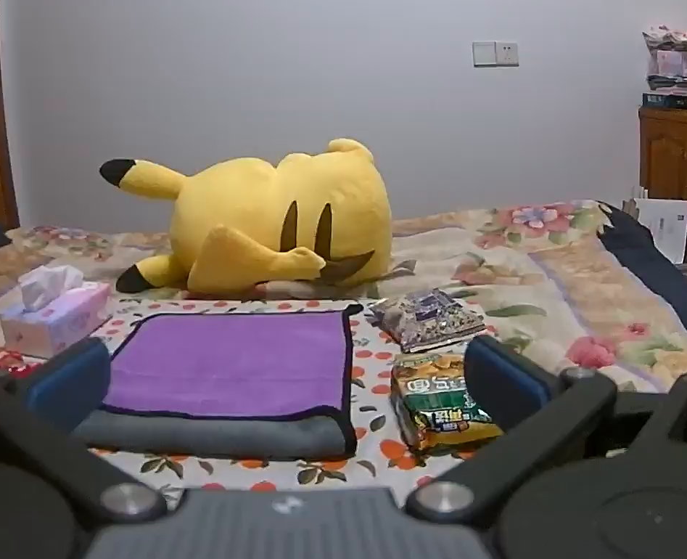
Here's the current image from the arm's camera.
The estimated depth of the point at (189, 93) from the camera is 1.88 metres.
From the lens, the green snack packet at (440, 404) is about 0.46 metres away.
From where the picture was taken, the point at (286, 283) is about 0.91 metres away.
